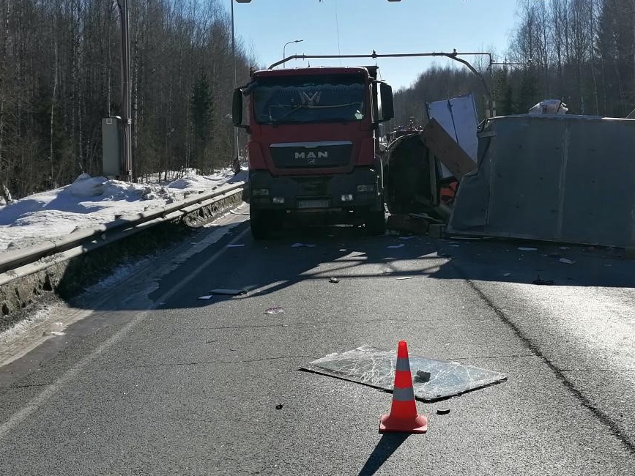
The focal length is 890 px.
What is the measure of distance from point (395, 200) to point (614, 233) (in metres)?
6.60

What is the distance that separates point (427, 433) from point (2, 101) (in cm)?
3378

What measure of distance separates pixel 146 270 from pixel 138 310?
11.9ft

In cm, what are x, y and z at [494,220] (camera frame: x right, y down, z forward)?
(321, -31, 1596)

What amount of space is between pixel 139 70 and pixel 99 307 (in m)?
52.9

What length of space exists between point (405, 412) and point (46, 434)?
7.16 ft

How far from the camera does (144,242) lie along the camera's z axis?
54.5 feet

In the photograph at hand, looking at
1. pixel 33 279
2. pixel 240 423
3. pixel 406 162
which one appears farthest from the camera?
pixel 406 162

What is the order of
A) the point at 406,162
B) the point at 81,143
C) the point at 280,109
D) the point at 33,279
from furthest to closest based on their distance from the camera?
1. the point at 81,143
2. the point at 406,162
3. the point at 280,109
4. the point at 33,279

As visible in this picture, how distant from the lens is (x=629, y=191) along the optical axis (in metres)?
14.7

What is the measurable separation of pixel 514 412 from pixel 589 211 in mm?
9996

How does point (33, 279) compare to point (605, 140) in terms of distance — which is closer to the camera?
point (33, 279)

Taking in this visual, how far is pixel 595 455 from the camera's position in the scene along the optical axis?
4801 mm

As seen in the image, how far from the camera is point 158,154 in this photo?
64.2m

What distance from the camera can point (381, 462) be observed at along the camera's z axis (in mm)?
4848

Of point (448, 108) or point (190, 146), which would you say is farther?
point (190, 146)

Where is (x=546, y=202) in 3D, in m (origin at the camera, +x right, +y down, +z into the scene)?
(4.02, -0.62, 15.40)

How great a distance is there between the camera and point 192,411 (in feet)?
19.4

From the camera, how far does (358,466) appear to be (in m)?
4.78

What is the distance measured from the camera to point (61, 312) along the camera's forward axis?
1022 cm

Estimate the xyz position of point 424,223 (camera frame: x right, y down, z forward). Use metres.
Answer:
(2.19, -0.29, 18.01)

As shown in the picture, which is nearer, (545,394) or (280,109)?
(545,394)

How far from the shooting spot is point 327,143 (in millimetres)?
16215
